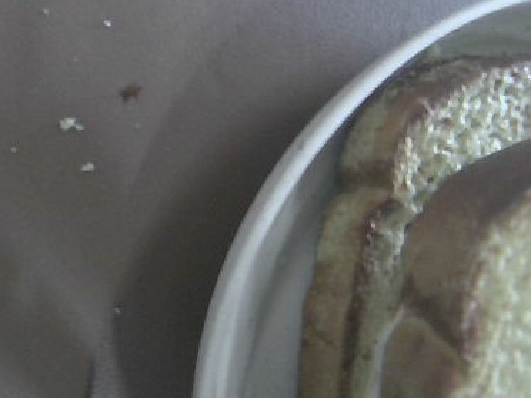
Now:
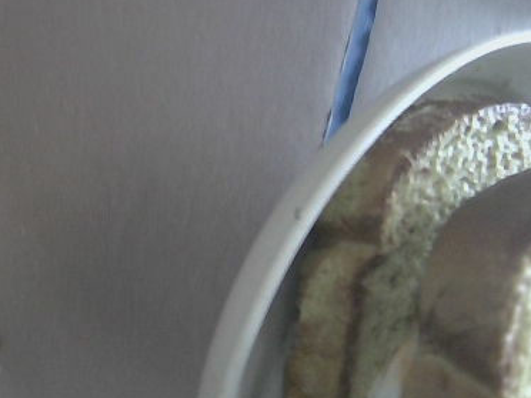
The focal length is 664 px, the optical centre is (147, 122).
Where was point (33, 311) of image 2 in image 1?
[174, 111]
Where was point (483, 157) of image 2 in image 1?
moved
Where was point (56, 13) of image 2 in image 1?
out of view
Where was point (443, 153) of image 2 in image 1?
moved
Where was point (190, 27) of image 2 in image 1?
out of view
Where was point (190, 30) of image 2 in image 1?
out of view
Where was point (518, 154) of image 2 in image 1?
moved
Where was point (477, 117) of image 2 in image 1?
moved
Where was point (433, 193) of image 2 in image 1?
moved
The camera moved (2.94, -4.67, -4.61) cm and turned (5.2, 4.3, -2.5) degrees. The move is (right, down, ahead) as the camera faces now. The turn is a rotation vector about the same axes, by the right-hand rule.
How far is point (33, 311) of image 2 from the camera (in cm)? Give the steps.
Same point in image 1: (174, 111)
Lens distortion: small
Corrected for the turn = (174, 111) rotated by (-5.2, -4.3, 2.5) degrees = (123, 171)
Shift in y = 171 - 311 = -140 px
Pixels from centre = 171 - 122 = 49 px
Depth = (focal length * move down - pixels from centre * move ahead) / shift = (664 * (-4.67) - 49 * (-4.61)) / (-140) = (-3100.88 - (-225.89)) / (-140) = -2874.99 / (-140) = 20.5 cm
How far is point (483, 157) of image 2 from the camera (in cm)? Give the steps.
Same point in image 1: it moved, so can't triangulate
Depth by eye: about 17.3 cm
